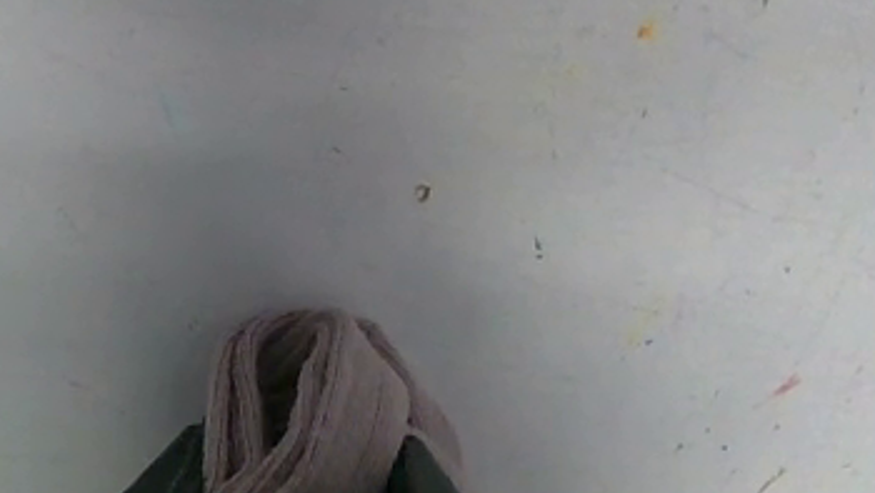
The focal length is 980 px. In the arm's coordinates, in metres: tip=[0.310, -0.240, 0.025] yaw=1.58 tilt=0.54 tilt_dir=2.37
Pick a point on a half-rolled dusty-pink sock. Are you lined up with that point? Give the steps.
Half-rolled dusty-pink sock: at (316, 404)
Where the gripper would land: (310, 453)
Offset right in the image ≈ -0.002 m
Offset up in the image ≈ 0.015 m
Image right, in the arm's axes = (cos(yaw), sin(yaw)) = (cos(1.58), sin(1.58)) = (-0.009, 1.000)
Image up, in the arm's axes = (-sin(yaw), cos(yaw)) = (-1.000, -0.009)
Move = offset right · image right + offset up · image up = -0.002 · (-0.009, 1.000) + 0.015 · (-1.000, -0.009) = (-0.015, -0.002) m
Target = tip + move = (0.310, -0.240) + (-0.015, -0.002) = (0.295, -0.242) m
Length of the move = √((-0.015)² + (-0.002)²) = 0.015 m
Lined up (within 0.02 m)? 0.015 < 0.02, so yes
